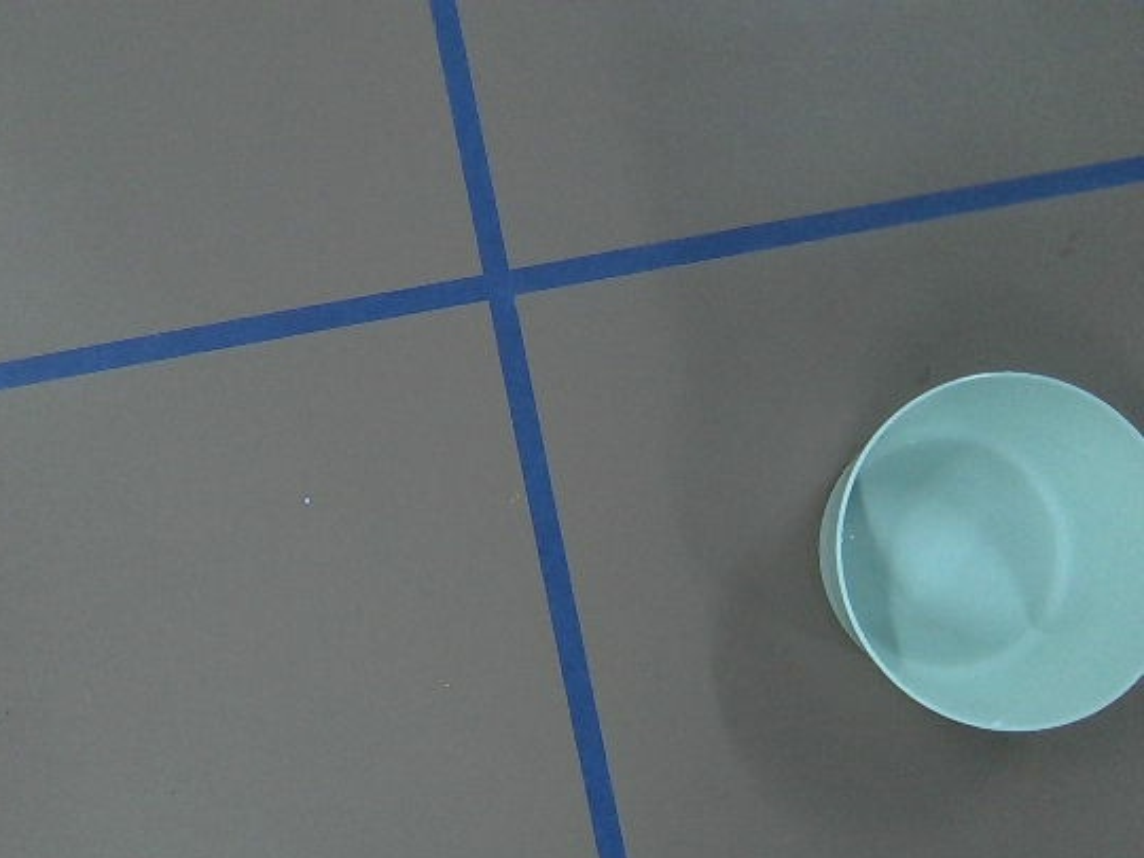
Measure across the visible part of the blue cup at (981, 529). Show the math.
Real size ≈ 12.6 cm
Edge pixels: (981, 376), (981, 727)
Size in pixels = 727 - 376 = 351 px
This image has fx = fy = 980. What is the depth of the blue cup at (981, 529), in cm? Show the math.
Depth = focal length × real size / size in pixels = 980 × 12.6 / 351 = 35.2 cm
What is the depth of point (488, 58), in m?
0.381
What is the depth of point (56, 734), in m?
0.368
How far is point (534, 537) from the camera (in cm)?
37.6
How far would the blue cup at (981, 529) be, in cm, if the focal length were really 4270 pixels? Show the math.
Depth = focal length × real size / size in pixels = 4270 × 12.6 / 351 = 153.3 cm
